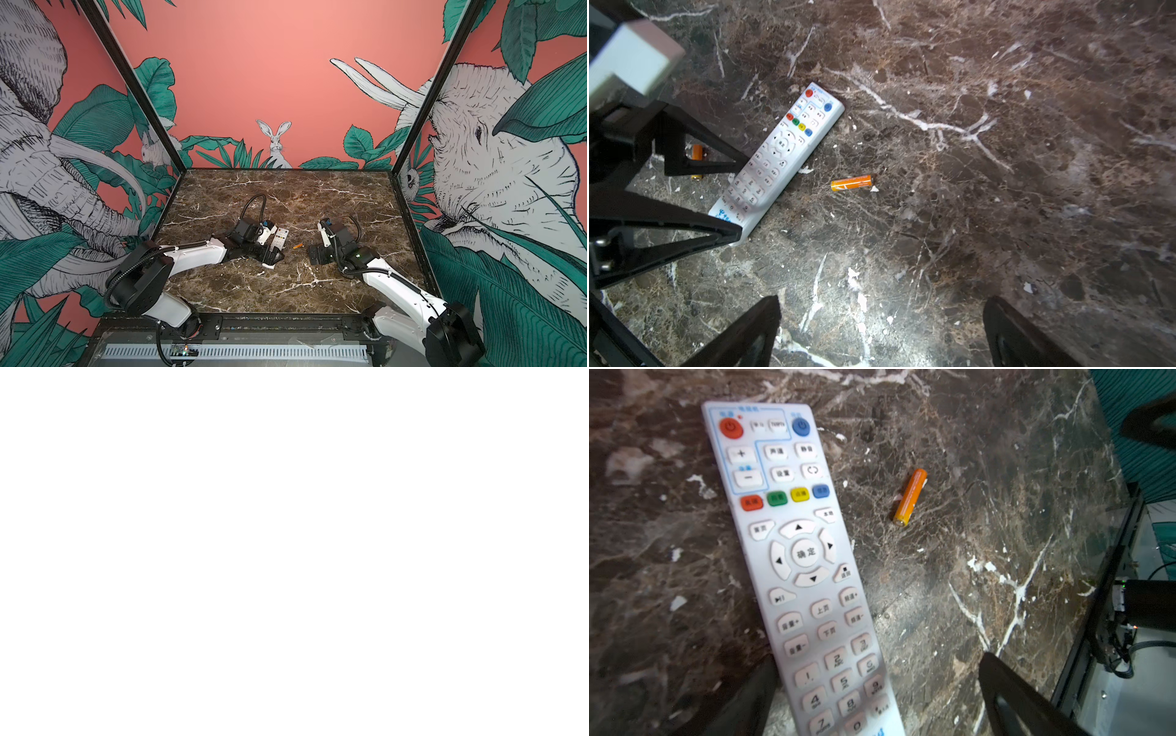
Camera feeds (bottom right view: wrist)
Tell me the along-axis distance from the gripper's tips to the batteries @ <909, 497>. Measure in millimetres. About 82mm along the axis.
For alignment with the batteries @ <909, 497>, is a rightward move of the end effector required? Yes.
